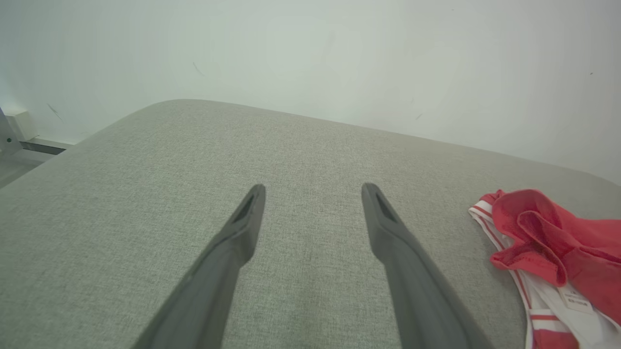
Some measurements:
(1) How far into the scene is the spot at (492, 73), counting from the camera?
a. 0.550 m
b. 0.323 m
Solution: a
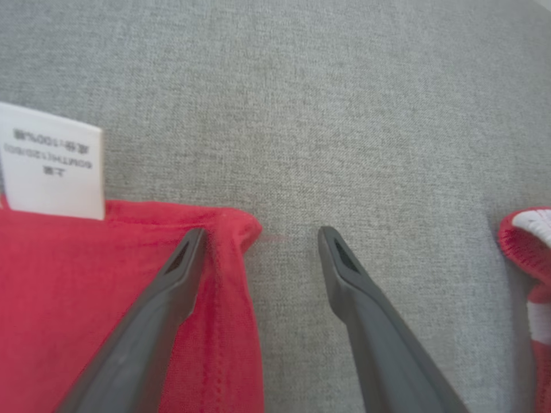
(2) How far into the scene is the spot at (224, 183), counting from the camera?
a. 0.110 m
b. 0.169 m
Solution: a
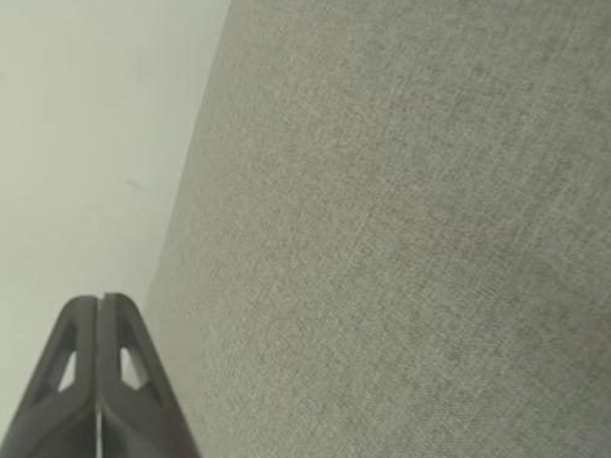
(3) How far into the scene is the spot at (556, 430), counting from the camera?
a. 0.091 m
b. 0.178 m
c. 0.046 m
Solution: b
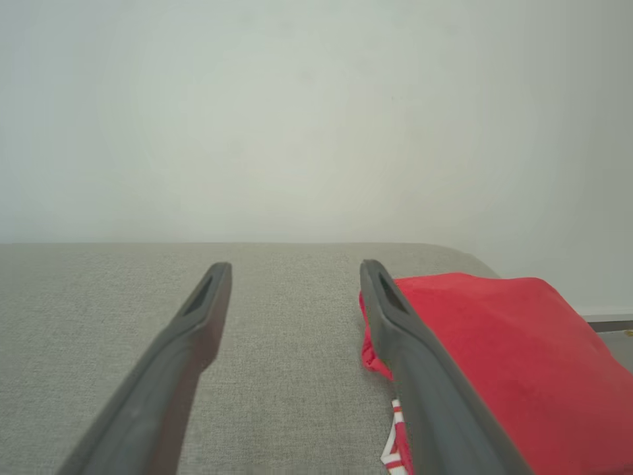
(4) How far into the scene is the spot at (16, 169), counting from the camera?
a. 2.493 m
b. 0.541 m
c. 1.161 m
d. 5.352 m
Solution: b
